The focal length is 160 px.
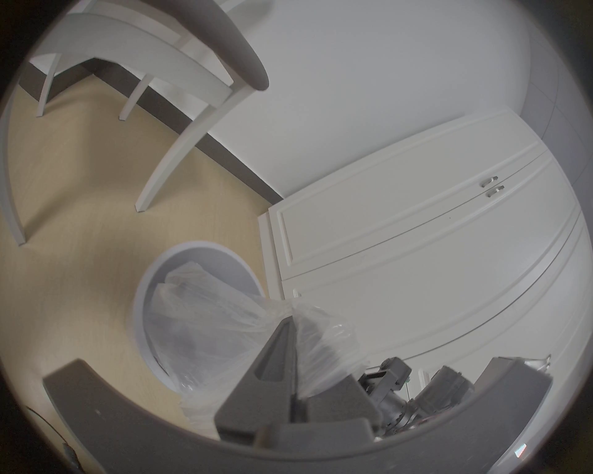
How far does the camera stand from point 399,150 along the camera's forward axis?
22.77 inches

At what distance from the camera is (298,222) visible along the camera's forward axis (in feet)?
2.355

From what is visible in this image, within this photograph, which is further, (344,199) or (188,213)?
(344,199)

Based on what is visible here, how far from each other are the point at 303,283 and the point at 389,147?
718 millimetres

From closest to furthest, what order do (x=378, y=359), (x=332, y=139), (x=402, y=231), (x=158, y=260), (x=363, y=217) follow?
(x=158, y=260) → (x=378, y=359) → (x=402, y=231) → (x=363, y=217) → (x=332, y=139)

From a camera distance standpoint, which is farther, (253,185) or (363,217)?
(253,185)

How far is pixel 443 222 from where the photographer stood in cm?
42.8

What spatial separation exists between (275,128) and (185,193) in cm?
49.3

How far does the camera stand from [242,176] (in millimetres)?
868

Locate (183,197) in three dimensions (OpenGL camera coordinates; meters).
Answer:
(-0.393, 0.141, -0.476)

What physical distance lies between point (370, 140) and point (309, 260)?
2.570 ft

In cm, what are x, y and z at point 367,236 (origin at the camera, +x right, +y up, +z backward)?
(25.9, 0.5, -55.3)

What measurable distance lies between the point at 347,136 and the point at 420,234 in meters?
0.643

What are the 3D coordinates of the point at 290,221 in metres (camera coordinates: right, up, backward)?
(-0.025, 0.074, -0.742)

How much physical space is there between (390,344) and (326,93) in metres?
0.993

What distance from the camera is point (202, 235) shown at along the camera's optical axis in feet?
1.649

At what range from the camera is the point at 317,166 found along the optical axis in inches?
36.60

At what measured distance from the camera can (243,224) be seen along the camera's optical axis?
2.424 feet

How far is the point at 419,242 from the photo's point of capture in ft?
1.492

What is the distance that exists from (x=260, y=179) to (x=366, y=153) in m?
0.681

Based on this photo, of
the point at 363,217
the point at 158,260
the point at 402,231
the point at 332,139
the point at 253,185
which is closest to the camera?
the point at 158,260

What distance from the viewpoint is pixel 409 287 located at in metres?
0.433

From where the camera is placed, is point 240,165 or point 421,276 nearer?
point 421,276
